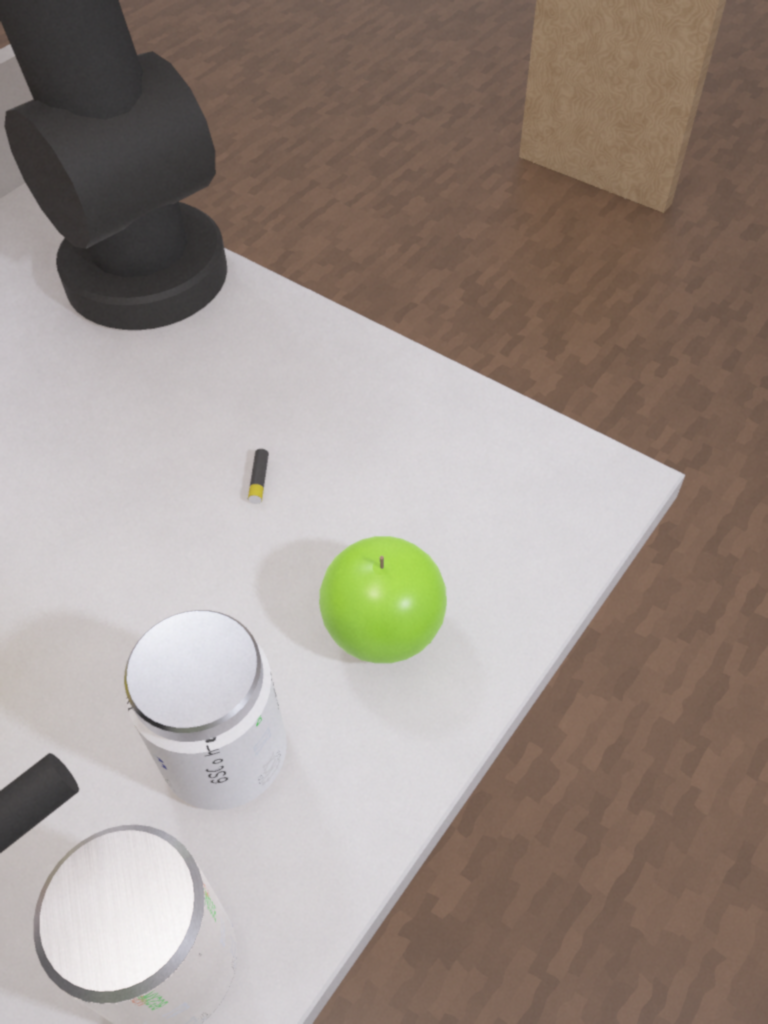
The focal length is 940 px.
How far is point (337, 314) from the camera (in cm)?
79.4
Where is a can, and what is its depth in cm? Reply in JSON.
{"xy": [135, 929], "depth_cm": 40.3}
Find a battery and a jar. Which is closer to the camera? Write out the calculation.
Battery: at (258, 476), depth: about 67.8 cm
Jar: at (206, 708), depth: about 46.4 cm
Comparison: 46.4 < 67.8
Closer: jar
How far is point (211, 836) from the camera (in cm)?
53.5
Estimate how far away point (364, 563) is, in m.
0.56
